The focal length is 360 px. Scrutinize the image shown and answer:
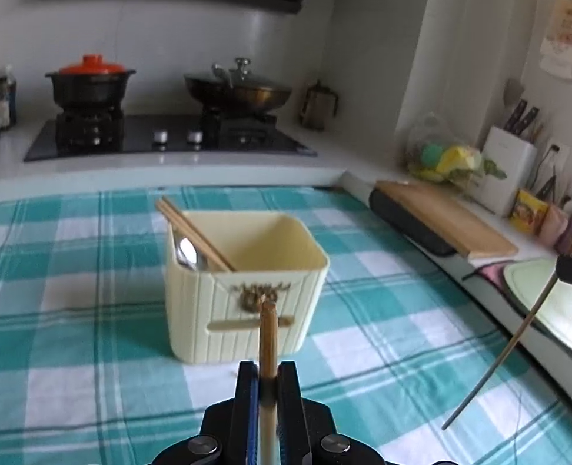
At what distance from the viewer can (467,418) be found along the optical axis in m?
0.38

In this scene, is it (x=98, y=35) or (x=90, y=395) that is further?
(x=98, y=35)

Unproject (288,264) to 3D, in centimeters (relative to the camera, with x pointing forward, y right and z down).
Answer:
(46.1, 0.3, 4.1)

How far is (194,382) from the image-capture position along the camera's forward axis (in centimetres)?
35.5

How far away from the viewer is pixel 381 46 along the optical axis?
108.1 cm

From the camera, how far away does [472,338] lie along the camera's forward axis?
52.0 centimetres

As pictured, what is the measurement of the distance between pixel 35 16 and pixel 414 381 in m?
1.39

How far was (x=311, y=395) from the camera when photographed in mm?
373

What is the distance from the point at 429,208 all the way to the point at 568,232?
1.635 feet

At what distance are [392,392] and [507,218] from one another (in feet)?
2.79

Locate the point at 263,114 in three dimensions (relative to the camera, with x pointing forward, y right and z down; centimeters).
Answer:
(103.8, -6.1, -35.1)

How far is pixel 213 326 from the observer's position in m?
0.36

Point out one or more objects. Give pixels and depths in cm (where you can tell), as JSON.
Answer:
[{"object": "black pot", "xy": [90, 88], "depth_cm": 76.9}, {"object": "cream utensil holder", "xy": [246, 291], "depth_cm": 34.5}, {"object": "wok", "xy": [238, 94], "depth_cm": 91.0}, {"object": "wooden chopstick", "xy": [268, 344]}]

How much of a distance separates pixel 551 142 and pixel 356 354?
0.99 m

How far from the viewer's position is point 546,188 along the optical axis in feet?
3.02

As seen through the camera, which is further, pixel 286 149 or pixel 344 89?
pixel 344 89

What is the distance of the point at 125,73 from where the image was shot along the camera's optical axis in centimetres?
83.8

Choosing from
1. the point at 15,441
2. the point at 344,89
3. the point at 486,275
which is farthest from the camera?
the point at 344,89
